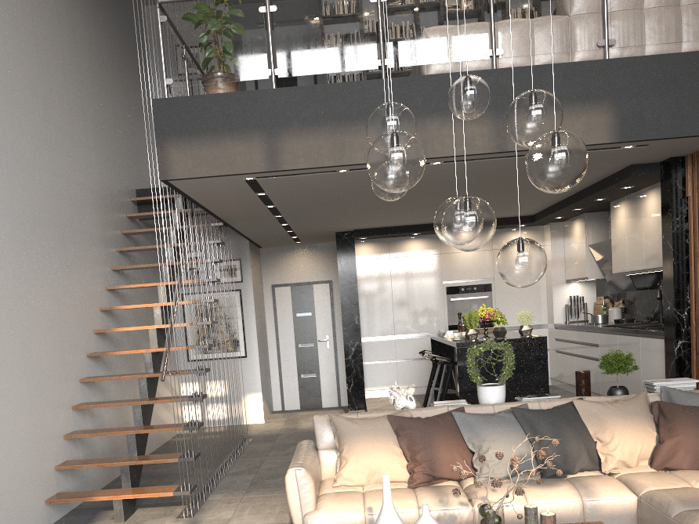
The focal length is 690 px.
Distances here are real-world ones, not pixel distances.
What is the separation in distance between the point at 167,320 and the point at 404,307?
155 inches

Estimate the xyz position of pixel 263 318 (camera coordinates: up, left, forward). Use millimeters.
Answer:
(-886, 1357, 10832)

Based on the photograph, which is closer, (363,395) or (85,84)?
(85,84)

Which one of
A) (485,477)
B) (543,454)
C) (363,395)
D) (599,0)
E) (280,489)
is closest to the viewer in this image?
(543,454)

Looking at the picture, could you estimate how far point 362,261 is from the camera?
33.1 feet

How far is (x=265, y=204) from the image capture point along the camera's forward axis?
274 inches

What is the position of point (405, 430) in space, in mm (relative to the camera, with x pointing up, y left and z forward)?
(-1127, -381, 4522)

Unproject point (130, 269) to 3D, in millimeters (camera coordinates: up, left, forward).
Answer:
(-77, 2411, 7583)

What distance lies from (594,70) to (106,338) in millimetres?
5107

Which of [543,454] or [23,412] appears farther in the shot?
[23,412]

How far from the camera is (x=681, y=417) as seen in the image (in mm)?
4421

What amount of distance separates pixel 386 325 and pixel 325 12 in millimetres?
5311

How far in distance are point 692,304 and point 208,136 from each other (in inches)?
168

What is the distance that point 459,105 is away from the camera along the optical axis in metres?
2.83

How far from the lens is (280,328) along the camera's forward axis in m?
11.1

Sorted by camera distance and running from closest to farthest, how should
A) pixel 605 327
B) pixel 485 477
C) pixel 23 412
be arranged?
pixel 485 477 → pixel 23 412 → pixel 605 327

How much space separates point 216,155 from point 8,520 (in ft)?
10.1

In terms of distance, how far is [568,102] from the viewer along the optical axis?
5405 millimetres

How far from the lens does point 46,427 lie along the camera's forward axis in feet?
17.8

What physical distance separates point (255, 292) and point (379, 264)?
187cm

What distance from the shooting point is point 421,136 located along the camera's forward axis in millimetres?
5388

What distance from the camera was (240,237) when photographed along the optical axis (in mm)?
9976

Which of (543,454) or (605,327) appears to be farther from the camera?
(605,327)
